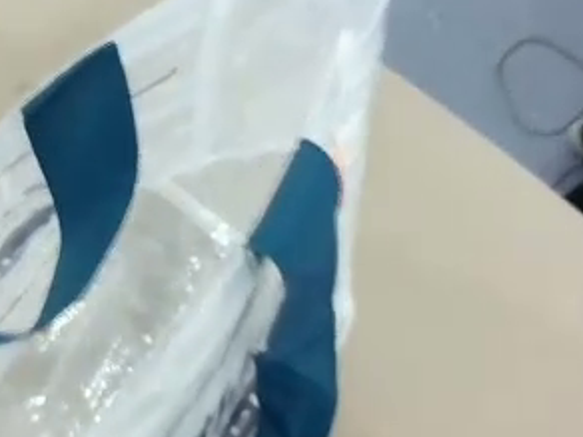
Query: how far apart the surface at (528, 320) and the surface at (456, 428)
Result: 8.3cm
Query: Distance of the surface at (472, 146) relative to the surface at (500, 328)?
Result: 12.7cm
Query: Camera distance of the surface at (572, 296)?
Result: 44.9cm
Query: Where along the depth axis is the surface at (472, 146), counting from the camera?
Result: 49.1cm
